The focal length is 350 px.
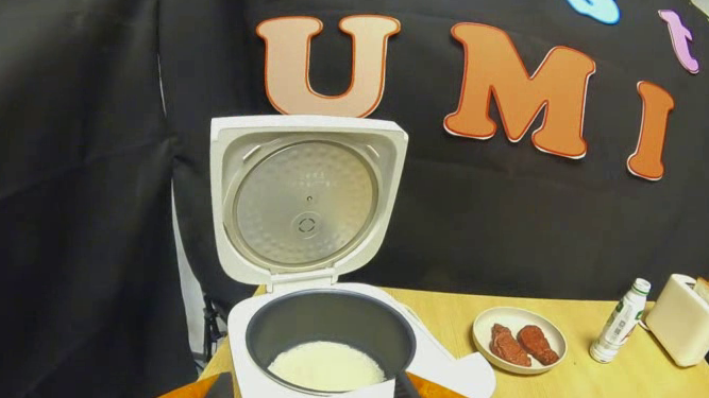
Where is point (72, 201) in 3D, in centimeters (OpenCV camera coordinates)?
(-55.5, -1.9, 50.9)

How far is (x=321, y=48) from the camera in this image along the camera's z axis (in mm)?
711

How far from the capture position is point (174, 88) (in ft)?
2.566

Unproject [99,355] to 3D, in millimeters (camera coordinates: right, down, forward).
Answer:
(-586, 393, 540)

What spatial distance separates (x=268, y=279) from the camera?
45.2cm

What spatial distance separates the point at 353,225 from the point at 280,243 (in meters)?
0.105

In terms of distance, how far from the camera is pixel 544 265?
74.7cm

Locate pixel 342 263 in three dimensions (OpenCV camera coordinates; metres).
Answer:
(-0.016, 0.108, 0.490)

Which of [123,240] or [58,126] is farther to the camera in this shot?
[123,240]

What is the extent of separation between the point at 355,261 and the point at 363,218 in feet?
0.266

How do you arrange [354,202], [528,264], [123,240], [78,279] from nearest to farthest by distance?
[354,202] → [78,279] → [123,240] → [528,264]

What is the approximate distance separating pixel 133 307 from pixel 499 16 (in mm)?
1180

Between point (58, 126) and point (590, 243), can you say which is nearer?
point (58, 126)

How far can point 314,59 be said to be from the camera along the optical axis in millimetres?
723

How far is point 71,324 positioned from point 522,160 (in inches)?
41.33

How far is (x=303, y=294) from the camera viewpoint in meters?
0.460

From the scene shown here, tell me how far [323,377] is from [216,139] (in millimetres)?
381

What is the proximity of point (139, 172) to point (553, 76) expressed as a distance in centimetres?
100.2

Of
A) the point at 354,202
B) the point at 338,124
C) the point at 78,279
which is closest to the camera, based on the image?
the point at 338,124

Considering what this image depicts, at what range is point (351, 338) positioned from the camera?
487mm

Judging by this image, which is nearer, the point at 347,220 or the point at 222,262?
the point at 222,262

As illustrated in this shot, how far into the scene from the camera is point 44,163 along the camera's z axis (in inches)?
16.82

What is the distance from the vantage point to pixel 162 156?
2.669 ft
